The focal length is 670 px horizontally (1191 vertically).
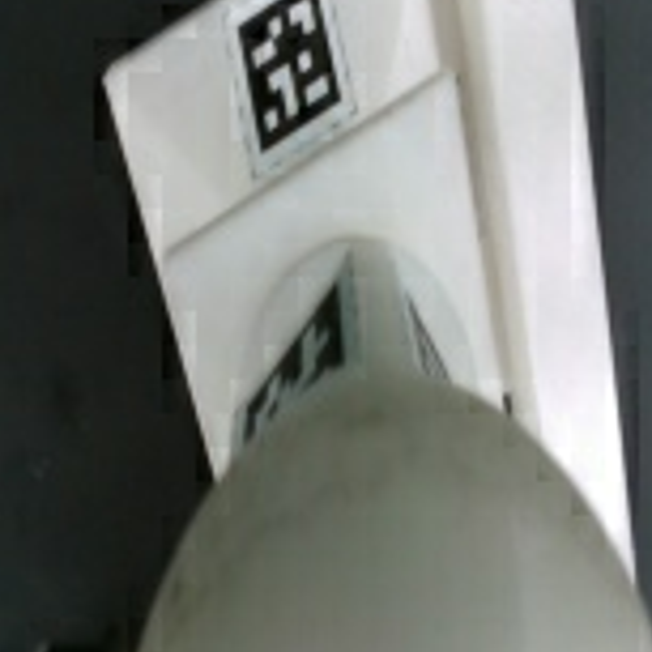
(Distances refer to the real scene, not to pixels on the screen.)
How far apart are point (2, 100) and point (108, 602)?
87 millimetres

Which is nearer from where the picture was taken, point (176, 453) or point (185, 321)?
point (185, 321)

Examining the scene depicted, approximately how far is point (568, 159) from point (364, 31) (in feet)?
0.17

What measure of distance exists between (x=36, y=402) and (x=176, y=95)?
0.07 m

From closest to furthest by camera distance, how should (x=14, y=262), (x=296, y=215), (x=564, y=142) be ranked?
(x=296, y=215), (x=564, y=142), (x=14, y=262)

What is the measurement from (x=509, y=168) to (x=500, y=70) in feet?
0.04

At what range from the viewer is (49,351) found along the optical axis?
0.19 meters

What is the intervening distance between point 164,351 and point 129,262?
0.67 inches

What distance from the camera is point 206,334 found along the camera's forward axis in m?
0.12

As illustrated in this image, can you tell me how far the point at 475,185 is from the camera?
0.588 ft

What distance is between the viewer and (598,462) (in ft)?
0.59

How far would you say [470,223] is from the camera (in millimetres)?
126

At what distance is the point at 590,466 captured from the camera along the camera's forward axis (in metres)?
0.18

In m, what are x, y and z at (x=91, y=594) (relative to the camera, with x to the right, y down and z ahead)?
(-0.070, 0.045, 0.204)

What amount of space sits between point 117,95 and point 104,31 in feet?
0.04

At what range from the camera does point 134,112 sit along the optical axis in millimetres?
166

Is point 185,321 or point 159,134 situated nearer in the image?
point 185,321

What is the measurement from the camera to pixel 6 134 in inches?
6.86

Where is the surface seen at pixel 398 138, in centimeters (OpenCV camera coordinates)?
(1.3, -1.9, 12.0)

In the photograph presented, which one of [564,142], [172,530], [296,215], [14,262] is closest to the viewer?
[296,215]

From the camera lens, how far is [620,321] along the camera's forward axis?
204 mm

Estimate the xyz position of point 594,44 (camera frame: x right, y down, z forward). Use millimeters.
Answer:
(74, -44, 186)

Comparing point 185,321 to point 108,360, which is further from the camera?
point 108,360
